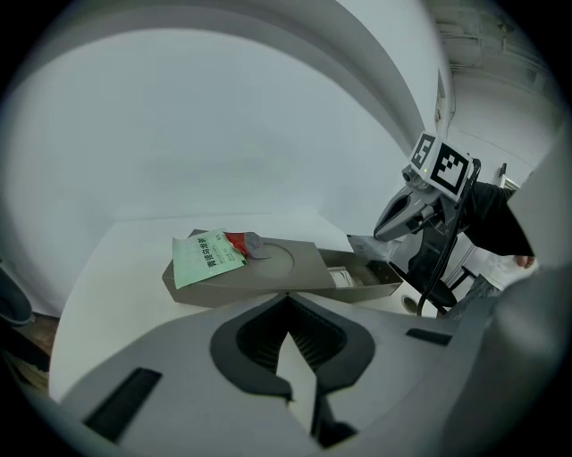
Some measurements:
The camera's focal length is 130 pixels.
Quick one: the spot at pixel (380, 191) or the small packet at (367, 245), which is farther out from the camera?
the spot at pixel (380, 191)

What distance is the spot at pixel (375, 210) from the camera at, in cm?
Roughly 95.1 centimeters.

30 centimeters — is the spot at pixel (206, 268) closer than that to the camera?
Yes

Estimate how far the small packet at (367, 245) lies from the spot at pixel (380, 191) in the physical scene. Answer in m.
About 0.870 meters.

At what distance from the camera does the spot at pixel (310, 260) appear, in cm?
Roughly 23.0 centimeters.

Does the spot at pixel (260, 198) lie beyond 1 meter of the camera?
No

